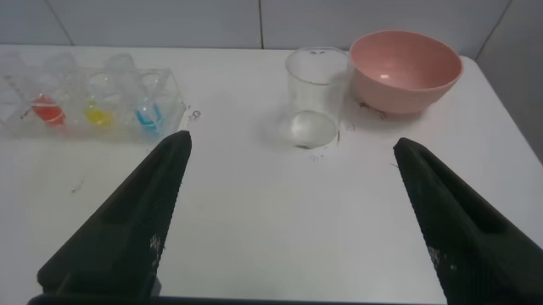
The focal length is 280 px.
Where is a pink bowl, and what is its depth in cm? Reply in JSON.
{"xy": [410, 68], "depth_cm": 42.9}
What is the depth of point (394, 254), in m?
0.28
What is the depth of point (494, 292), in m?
0.07
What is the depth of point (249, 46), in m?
0.53
